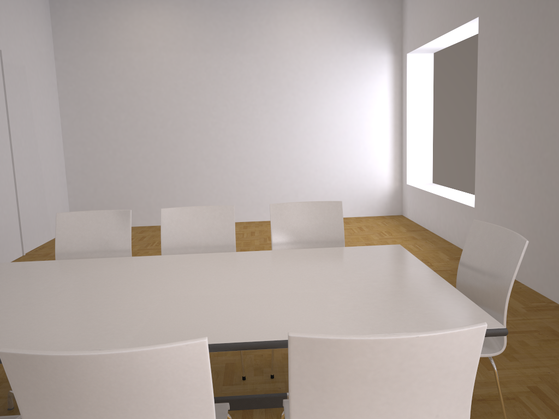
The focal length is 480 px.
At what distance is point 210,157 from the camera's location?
24.4ft

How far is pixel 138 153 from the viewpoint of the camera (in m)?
7.37

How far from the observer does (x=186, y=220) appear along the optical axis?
313cm

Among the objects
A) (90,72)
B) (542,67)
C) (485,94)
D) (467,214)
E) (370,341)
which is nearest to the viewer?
(370,341)

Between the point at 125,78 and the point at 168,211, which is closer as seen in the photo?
the point at 168,211

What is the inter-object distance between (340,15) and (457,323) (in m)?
6.43

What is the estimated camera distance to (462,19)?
17.1ft

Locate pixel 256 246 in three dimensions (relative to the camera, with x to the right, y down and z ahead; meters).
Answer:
(-0.28, 0.58, 5.95)

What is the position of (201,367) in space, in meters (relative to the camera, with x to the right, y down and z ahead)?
(-0.19, 0.40, 1.15)

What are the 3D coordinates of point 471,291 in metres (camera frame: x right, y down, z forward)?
(0.92, 0.44, 2.31)

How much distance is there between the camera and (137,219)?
24.6ft

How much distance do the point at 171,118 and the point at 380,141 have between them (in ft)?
10.6

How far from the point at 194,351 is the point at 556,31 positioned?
373cm

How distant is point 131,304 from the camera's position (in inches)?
76.8

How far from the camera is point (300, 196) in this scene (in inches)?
299

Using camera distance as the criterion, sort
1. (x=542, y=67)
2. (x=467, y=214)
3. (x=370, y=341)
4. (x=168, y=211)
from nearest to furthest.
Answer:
1. (x=370, y=341)
2. (x=168, y=211)
3. (x=542, y=67)
4. (x=467, y=214)

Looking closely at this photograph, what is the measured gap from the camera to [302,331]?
1.63 meters

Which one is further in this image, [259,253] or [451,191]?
[451,191]

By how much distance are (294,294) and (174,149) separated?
18.9 feet

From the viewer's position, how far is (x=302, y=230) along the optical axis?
10.3 feet

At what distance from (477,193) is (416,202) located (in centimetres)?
198

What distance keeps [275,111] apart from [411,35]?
88.1 inches

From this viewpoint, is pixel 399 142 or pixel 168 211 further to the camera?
pixel 399 142
